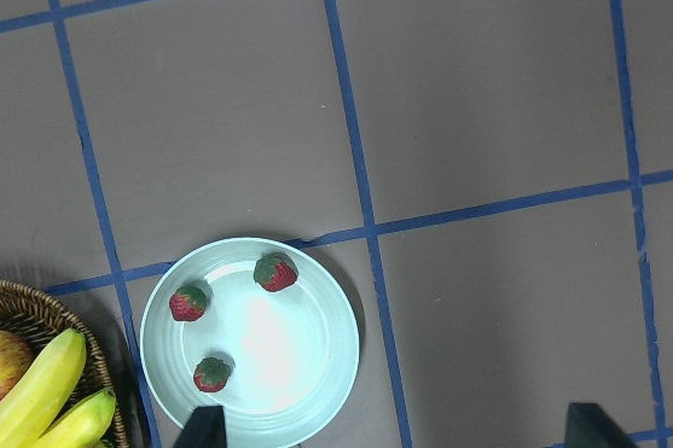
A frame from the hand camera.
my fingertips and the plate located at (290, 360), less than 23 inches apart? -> Yep.
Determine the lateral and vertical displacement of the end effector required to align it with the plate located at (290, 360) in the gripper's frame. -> 3.1 inches to the left / 4.4 inches down.
